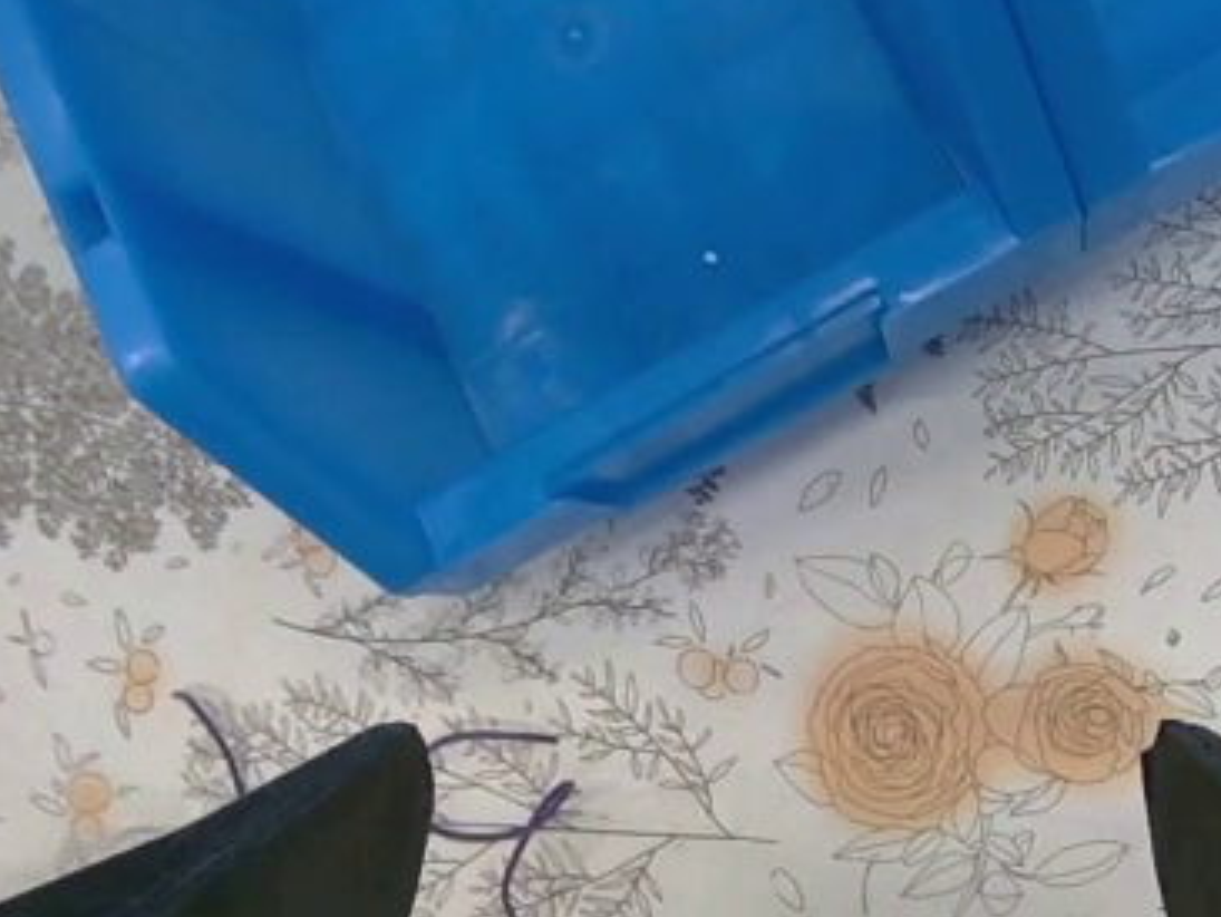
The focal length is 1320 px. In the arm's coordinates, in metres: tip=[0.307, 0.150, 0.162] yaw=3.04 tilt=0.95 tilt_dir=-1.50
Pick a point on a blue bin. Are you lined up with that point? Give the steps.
Blue bin: pixel (510, 135)
Where the gripper would land, going straight down: (949, 713)
Offset right in the picture ≈ -0.104 m
Offset up in the picture ≈ 0.138 m
Picture right, in the arm's axes = (cos(yaw), sin(yaw)) = (cos(3.04), sin(3.04)) = (-0.995, 0.101)
Picture up, in the arm's axes = (-sin(yaw), cos(yaw)) = (-0.101, -0.995)
Move = offset right * picture right + offset up * picture up = -0.104 * (-0.995, 0.101) + 0.138 * (-0.101, -0.995) = (0.090, -0.148) m
New position = tip + move = (0.307, 0.150) + (0.090, -0.148) = (0.397, 0.002) m
Distance to move = sqrt(0.090^2 + (-0.148)^2) = 0.173 m
Lined up (within 0.02 m)? 0.173 >= 0.02, so no
